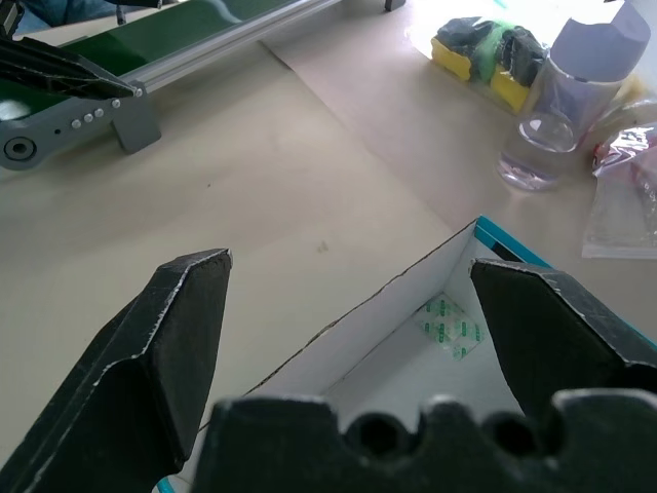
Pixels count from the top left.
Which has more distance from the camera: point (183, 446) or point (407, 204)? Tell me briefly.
Point (407, 204) is deeper.

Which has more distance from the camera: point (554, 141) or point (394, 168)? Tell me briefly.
Point (394, 168) is deeper.

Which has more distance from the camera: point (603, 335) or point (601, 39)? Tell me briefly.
Point (601, 39) is deeper.

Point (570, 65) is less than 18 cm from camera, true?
no

